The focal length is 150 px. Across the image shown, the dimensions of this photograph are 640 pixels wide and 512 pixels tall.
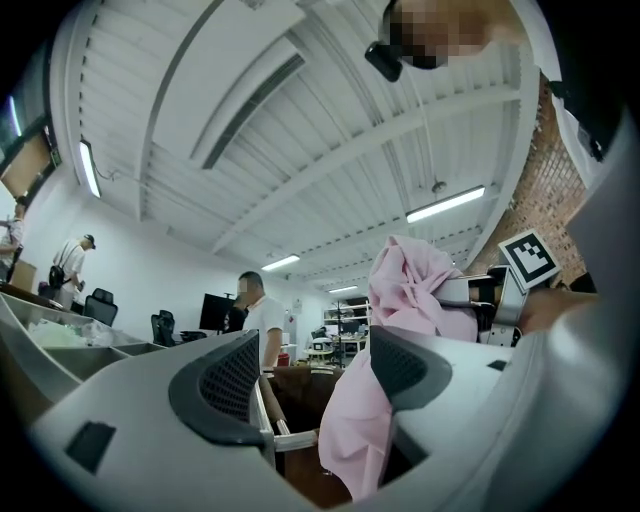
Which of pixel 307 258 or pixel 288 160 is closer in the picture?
pixel 288 160

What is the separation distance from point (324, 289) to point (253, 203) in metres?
4.717

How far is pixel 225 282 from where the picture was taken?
131.98 inches

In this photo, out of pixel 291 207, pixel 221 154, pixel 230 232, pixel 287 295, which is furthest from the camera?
pixel 287 295

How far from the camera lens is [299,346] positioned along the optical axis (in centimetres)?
437.3

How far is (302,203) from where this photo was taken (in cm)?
227.6

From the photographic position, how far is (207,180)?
170.5 centimetres

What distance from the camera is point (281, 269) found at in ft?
16.023

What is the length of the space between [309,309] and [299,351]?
5.087 feet

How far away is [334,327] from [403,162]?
499.5cm

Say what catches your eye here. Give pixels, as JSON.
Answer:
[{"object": "pink garment", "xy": [399, 290]}]

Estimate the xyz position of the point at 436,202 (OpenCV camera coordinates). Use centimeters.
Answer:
(156.1, -66.3, 161.9)

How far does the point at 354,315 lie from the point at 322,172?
496.1 centimetres

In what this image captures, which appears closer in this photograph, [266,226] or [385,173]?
[385,173]

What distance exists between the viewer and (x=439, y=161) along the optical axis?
146.1cm

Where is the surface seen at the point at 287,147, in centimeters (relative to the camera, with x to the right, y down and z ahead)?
(-33.0, -117.2, 145.6)

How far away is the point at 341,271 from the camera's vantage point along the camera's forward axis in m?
4.755

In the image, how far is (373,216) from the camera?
254.9cm
